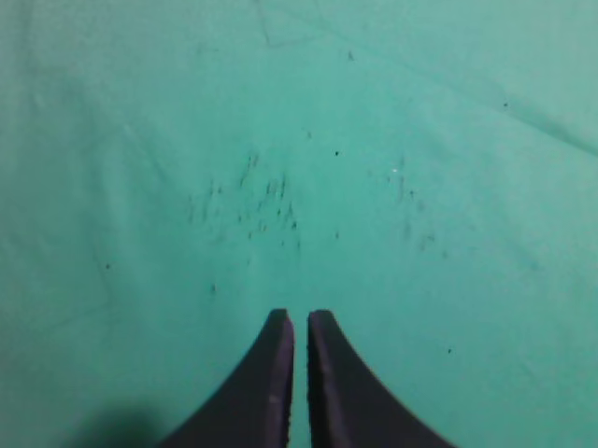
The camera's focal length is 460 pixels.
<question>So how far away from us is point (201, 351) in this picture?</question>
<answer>22.5 cm.</answer>
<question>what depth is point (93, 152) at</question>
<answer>23.7 cm.</answer>
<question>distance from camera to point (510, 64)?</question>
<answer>24.8 cm.</answer>
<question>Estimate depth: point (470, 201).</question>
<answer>23.8 cm.</answer>
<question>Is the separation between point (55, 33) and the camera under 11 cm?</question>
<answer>No.</answer>
